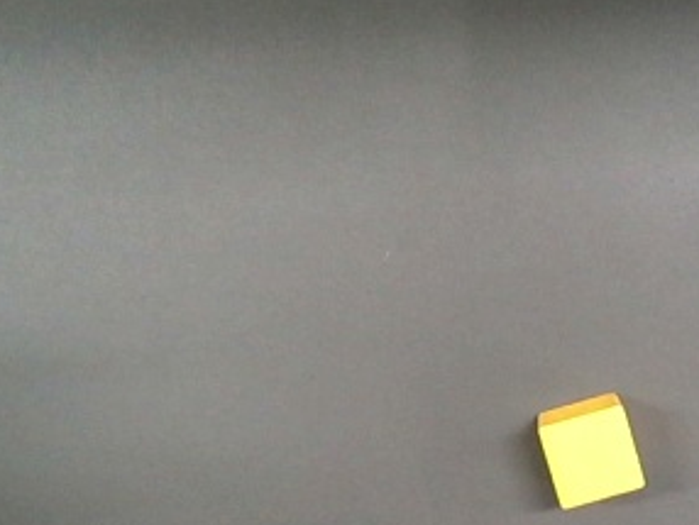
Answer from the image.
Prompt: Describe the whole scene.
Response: A single yellow block sits near the bottom right of a plain grey surface. The rest of the surface is empty, and the top edge of the view is somewhat darker.

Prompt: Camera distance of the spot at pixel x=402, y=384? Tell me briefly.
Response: Looks like 58.6 cm.

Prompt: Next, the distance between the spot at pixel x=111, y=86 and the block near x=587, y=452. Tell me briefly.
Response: 36.1 cm or so.

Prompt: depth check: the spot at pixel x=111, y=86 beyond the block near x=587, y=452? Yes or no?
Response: yes

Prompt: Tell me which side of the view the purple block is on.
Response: The block is yellow, not purple, and it's on the right side.

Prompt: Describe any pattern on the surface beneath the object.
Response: The grey surface is plain, with no printed pattern, just a tiny pale speck near the middle.

